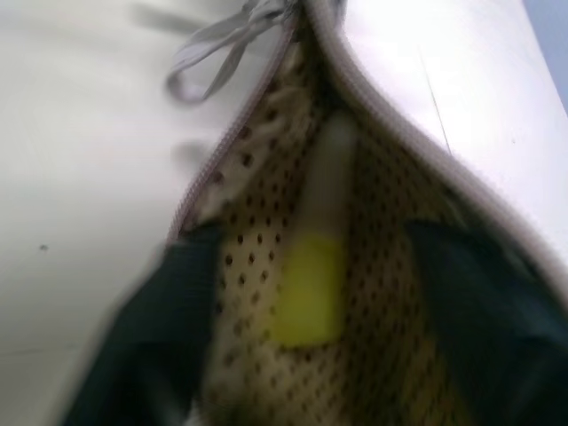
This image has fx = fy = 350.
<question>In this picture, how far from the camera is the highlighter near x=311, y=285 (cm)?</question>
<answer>14.4</answer>
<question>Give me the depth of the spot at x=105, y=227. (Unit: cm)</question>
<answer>14.6</answer>
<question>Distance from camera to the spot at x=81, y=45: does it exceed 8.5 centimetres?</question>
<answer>yes</answer>
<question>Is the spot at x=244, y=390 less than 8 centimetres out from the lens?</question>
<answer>no</answer>
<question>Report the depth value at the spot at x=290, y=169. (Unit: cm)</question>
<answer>13.7</answer>
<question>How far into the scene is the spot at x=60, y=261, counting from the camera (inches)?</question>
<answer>5.3</answer>
